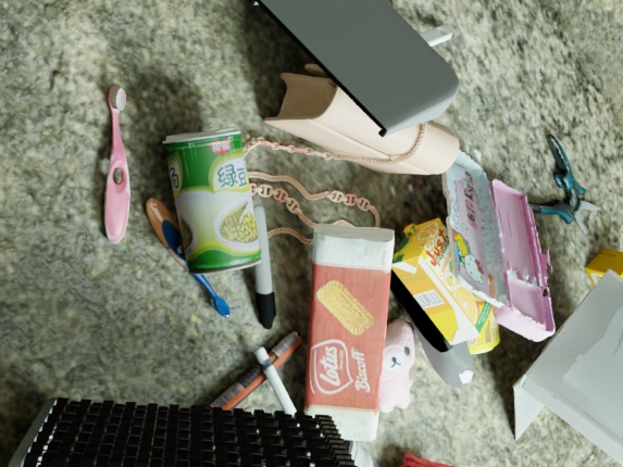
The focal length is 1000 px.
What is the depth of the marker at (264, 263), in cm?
94.6
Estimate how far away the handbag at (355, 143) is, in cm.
94.8
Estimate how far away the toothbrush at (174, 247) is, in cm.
91.2
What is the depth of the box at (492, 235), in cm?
105.0
